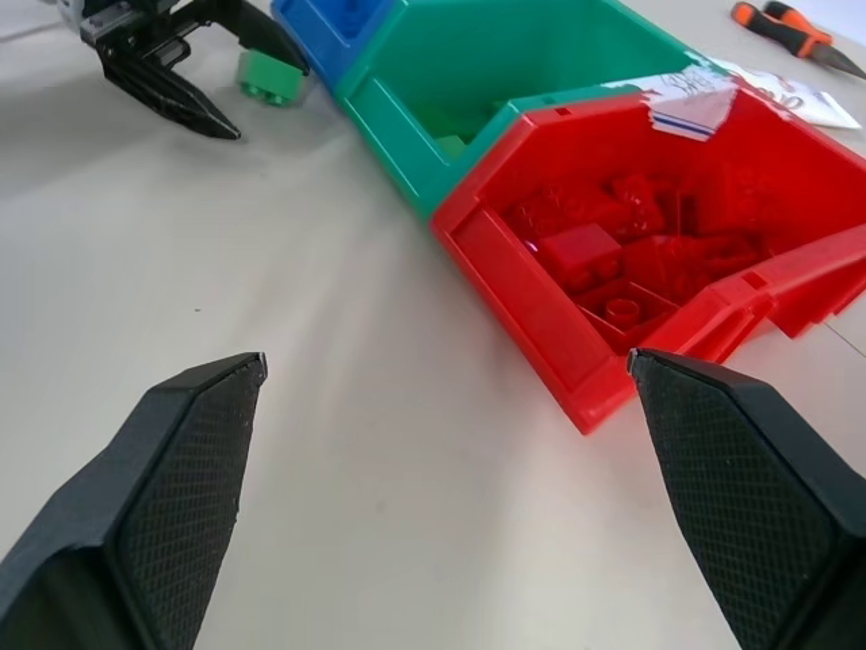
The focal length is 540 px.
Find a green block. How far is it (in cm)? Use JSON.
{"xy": [268, 80], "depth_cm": 30.9}
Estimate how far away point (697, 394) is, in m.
0.081
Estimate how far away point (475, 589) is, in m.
0.188
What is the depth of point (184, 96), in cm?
28.6
